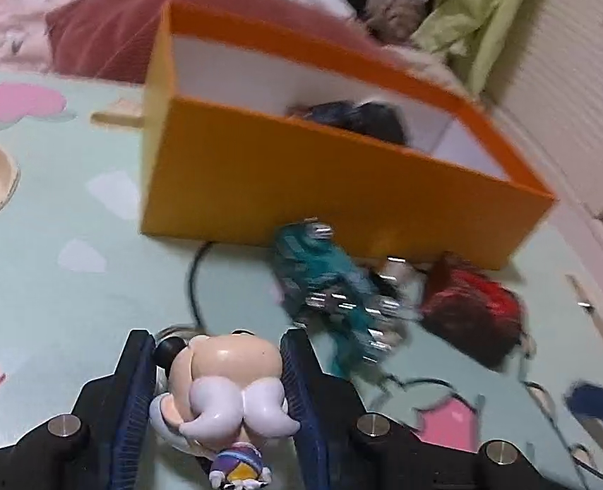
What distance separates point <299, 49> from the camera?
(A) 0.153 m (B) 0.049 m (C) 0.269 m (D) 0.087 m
C
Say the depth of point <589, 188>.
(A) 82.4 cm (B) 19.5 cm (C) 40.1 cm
A
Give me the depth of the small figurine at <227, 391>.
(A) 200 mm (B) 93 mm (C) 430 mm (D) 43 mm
B
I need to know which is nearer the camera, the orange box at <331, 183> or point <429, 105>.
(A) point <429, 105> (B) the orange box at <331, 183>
B
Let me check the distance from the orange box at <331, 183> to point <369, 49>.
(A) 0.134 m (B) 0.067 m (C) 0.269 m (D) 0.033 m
C
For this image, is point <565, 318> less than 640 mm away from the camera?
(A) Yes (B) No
A
